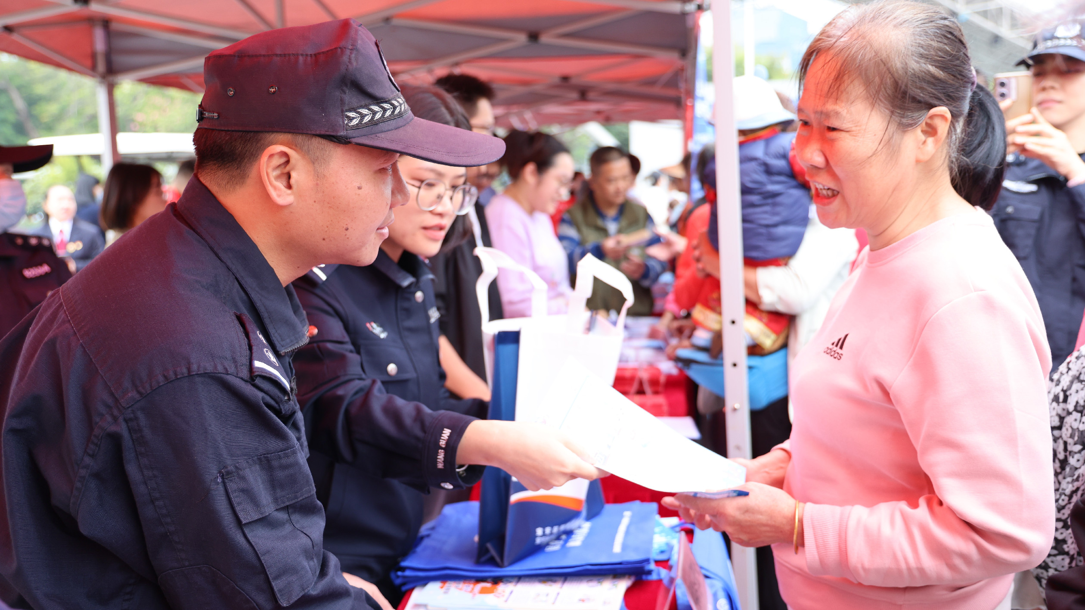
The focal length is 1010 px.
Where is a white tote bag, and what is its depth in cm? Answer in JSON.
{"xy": [553, 329], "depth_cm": 125.4}
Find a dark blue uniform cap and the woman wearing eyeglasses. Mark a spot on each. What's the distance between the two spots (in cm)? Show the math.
Dark blue uniform cap: pixel (327, 93), depth ≈ 87.5 cm
Woman wearing eyeglasses: pixel (401, 378), depth ≈ 130.3 cm
Gap across the image ≈ 27.8 cm
Depth gap = 130.3 - 87.5 = 42.8 cm
Distance = √(gap across the image² + depth gap²) = √(27.8² + 42.8²) = 51.0 cm
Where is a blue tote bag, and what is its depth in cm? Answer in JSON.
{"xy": [512, 500], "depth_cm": 120.8}
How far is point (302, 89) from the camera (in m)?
0.872
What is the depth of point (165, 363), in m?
0.806
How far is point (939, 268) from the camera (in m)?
0.959
